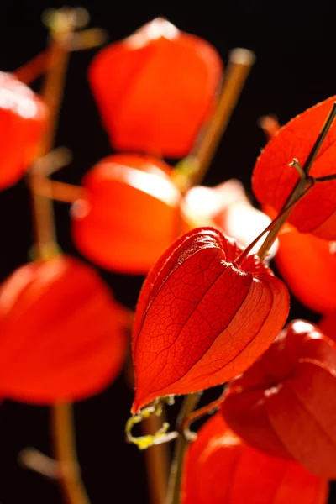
Operator: pixel (223,330) or pixel (152,196) nearer to camera
Robot: pixel (223,330)
Operator: What is the distance between the camera and the curled stem tip? Report lengths in cm. Leave out the unit.
Robot: 28.9
Operator: Depth reading at pixel (315,196)? Report lengths in cm. Leave out the unit.
Robot: 27.1
Operator: what is distance of pixel (306,128) to the camera
Report lengths in cm. Leave out the unit.
Robot: 26.9
